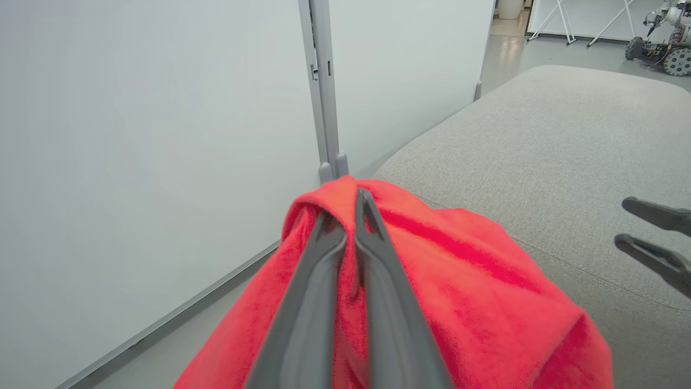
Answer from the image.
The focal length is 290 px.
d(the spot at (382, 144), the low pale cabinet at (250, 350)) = not in the image
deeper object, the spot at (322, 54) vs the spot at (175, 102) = the spot at (322, 54)
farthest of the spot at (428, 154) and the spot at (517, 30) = the spot at (517, 30)
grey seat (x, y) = (563, 150)
